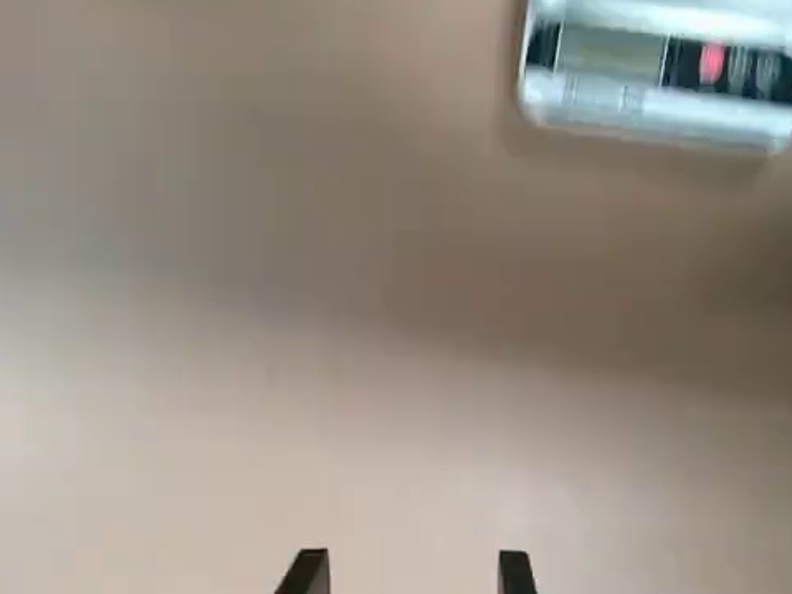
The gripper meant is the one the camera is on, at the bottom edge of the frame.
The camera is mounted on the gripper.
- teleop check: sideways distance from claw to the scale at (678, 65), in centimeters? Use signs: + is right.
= +12.1
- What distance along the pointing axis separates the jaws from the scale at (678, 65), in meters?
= 0.193
